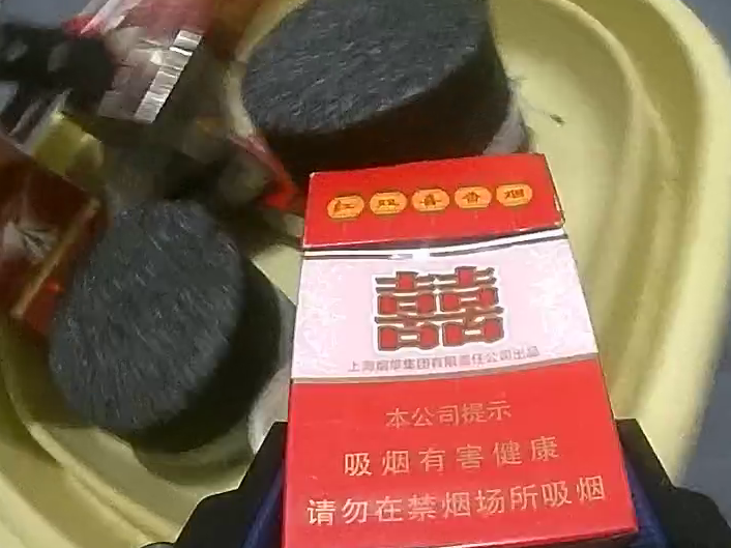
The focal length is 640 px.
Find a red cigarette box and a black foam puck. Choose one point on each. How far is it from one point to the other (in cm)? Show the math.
Red cigarette box: at (454, 435), depth ≈ 10.2 cm
Black foam puck: at (166, 323), depth ≈ 15.6 cm
Gap across the image ≈ 7.6 cm
Depth gap = 15.6 − 10.2 = 5.4 cm
Total distance = √(gap across the image² + depth gap²) = √(7.6² + 5.4²) = 9.3 cm
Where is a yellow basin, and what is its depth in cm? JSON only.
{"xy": [632, 104], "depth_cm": 18.6}
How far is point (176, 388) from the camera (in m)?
0.145
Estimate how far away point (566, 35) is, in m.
0.209
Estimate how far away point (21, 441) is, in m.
0.167
